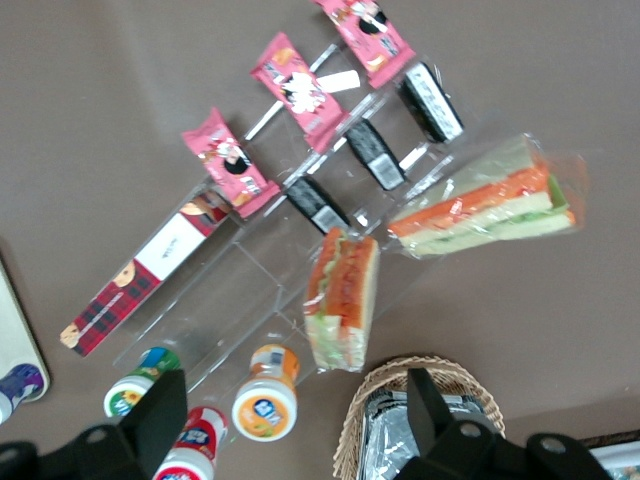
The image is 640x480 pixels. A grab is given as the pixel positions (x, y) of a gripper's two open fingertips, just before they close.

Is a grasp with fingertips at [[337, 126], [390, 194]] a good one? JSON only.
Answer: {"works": false, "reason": "blocked"}

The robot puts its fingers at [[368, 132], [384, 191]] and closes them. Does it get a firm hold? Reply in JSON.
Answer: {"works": false, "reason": "finger_hits_object"}

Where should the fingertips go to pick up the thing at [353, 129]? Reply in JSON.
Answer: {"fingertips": [[350, 169], [393, 140]]}

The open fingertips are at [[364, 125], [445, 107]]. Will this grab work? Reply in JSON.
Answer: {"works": false, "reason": "blocked"}

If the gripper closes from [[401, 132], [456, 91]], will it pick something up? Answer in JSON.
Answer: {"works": true}

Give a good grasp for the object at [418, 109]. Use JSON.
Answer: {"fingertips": [[404, 121], [447, 91]]}

